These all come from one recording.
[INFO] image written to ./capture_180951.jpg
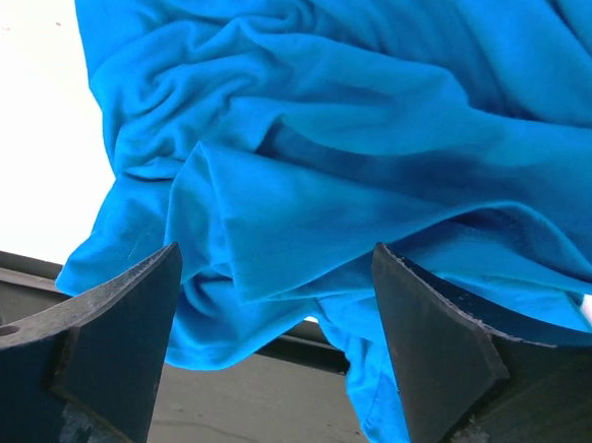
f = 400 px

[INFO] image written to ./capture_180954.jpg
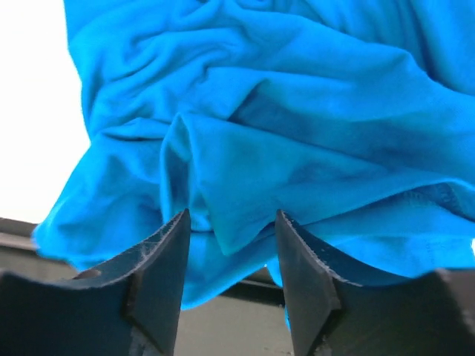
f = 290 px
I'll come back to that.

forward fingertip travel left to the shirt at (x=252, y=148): 2.3 cm
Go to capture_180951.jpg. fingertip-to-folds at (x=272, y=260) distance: 2.0 cm
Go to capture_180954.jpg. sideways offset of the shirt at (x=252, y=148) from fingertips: right 1.0 cm
